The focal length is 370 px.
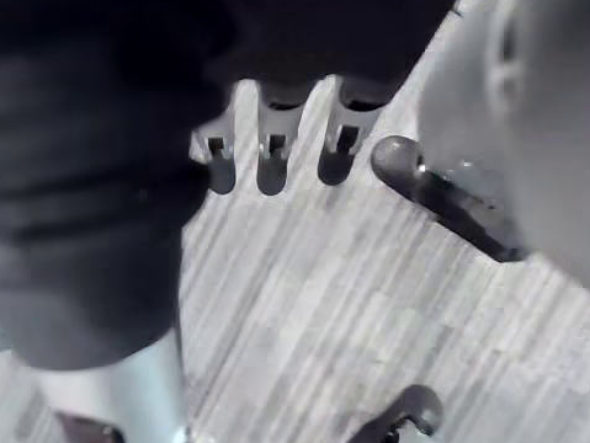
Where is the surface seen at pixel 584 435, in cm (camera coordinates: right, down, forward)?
(39.9, 29.7, 54.0)

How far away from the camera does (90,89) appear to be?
4.1 centimetres

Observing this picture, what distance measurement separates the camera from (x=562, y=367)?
1.799ft

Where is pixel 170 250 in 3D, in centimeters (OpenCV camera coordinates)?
(-2.0, 0.5, 5.8)

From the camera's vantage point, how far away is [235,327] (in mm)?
572

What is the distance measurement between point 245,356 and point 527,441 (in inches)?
16.29

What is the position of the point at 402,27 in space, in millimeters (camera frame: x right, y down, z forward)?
(21, -38, 79)

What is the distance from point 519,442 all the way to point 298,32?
2.174 feet

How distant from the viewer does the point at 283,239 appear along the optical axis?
1.905 ft

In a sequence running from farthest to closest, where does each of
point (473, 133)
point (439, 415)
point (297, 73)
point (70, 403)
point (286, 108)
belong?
point (439, 415) → point (473, 133) → point (286, 108) → point (297, 73) → point (70, 403)

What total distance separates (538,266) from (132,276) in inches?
24.75

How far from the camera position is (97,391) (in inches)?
2.24

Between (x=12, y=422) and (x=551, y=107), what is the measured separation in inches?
32.22

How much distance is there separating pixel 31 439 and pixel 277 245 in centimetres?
53.6

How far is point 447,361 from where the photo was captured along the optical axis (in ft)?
1.815

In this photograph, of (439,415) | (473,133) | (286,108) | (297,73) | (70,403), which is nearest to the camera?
(70,403)

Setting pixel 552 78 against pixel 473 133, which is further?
pixel 473 133

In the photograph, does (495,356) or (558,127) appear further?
(495,356)

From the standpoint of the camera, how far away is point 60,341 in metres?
0.052

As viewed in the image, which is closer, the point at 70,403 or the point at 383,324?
the point at 70,403

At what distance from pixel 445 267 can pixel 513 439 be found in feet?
0.843

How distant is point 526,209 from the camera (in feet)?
0.383

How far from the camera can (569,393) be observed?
54.5cm
